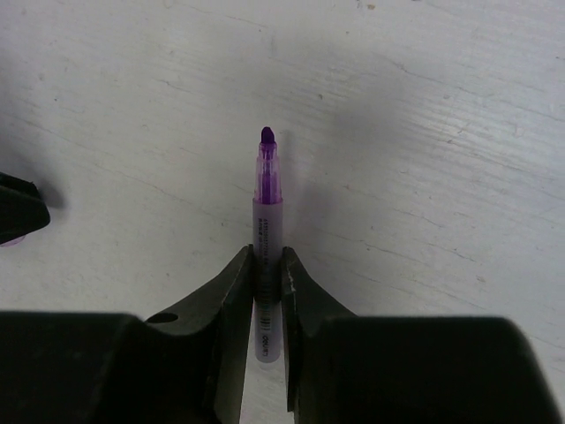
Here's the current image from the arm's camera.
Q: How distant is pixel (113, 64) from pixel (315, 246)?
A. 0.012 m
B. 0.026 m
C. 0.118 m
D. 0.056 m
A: C
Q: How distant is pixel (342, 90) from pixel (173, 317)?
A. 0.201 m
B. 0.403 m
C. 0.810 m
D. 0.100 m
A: D
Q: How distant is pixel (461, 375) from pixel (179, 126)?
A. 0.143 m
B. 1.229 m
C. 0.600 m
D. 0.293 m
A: A
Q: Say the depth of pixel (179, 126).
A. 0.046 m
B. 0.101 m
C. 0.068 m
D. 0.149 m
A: D
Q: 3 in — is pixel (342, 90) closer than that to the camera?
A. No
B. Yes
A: A
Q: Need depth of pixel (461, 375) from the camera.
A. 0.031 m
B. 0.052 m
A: A
